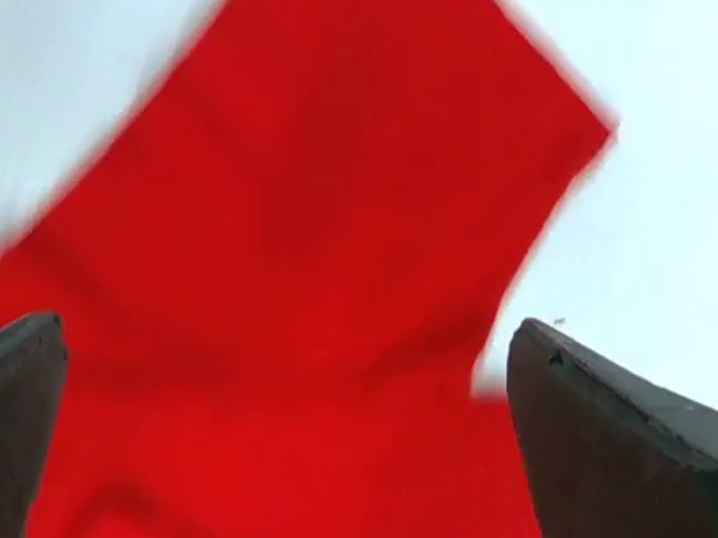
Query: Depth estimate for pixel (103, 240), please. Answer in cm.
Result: roughly 27.6 centimeters
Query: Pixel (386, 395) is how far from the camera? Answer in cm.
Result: roughly 32.4 centimeters
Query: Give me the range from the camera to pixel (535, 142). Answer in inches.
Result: roughly 13.1 inches
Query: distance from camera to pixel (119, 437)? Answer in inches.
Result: roughly 11.3 inches
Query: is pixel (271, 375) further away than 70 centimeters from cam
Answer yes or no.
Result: no
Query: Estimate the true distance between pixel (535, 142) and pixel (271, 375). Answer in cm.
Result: roughly 14.8 centimeters
